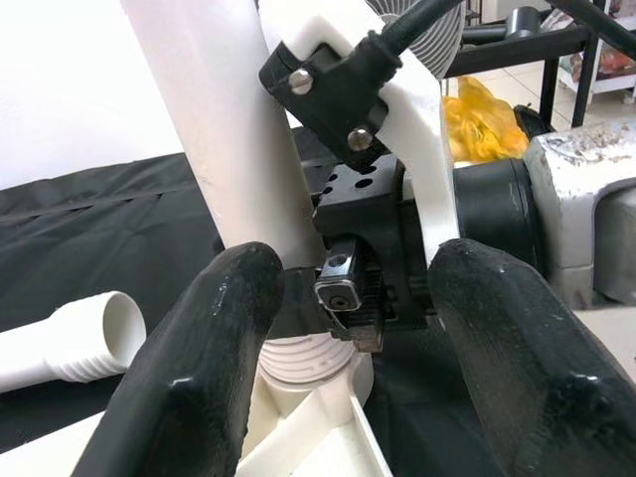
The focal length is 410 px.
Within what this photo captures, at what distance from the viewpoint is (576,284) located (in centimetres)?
11.5

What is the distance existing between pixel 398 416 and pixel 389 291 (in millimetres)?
123

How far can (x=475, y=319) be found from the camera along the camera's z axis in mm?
76

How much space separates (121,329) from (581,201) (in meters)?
0.295

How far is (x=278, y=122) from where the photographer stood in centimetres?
13.0

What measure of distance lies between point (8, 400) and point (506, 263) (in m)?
0.368

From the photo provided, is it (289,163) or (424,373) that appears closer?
(289,163)

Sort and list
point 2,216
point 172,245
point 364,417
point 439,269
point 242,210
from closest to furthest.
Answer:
point 439,269, point 242,210, point 364,417, point 172,245, point 2,216

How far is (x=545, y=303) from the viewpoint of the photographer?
0.208 ft

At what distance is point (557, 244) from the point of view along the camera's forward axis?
110 millimetres

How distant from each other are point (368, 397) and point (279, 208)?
0.144m

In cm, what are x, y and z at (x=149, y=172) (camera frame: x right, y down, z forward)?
(-28.5, -10.9, 67.0)

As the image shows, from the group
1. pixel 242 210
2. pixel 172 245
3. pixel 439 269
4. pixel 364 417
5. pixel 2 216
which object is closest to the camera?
pixel 439 269

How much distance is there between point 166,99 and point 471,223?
0.324 ft

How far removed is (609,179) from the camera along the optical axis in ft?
0.330

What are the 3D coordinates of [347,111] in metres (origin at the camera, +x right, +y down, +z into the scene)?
(0.006, -0.031, 0.098)

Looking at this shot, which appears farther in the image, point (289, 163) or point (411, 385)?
point (411, 385)

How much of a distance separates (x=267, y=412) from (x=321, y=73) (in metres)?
0.177

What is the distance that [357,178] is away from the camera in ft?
0.433

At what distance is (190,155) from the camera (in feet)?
0.431

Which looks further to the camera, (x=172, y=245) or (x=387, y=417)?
(x=172, y=245)

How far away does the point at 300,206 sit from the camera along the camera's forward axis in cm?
14.4

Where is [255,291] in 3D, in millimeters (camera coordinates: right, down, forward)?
(-13, 11, 81)
